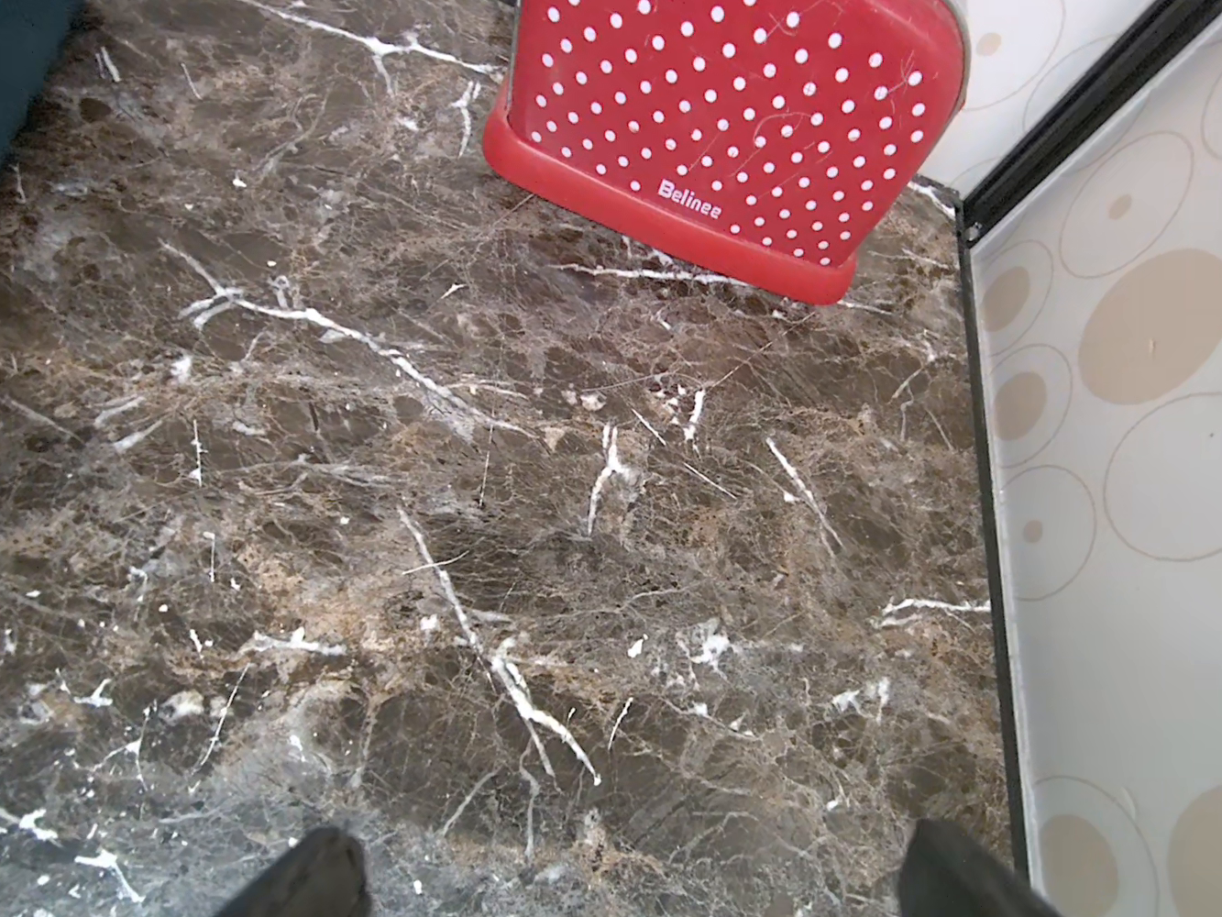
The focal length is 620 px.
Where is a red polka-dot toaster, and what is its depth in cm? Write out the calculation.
Position in the image: (732, 99)
Edge pixels: (486, 129), (942, 129)
Apparent size = 942 - 486 = 456 px
Actual size ≈ 27.9 cm
Depth = focal length * actual size / apparent size = 620 * 27.9 / 456 = 37.9 cm
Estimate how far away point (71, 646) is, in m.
0.28
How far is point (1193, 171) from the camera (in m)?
0.44
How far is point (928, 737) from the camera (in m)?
0.39
